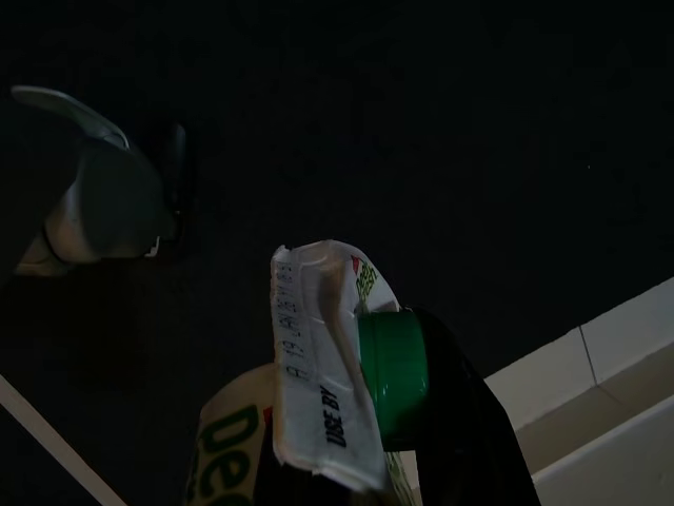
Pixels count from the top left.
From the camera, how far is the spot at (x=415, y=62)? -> 61.5 centimeters.
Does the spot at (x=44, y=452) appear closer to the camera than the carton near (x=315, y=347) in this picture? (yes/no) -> No.
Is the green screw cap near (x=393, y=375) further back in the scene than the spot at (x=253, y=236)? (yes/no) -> No.
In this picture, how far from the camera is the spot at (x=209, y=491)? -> 6.3 centimeters.
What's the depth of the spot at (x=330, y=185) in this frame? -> 62.4 centimeters.
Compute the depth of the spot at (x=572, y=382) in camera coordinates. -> 75.5 centimeters.
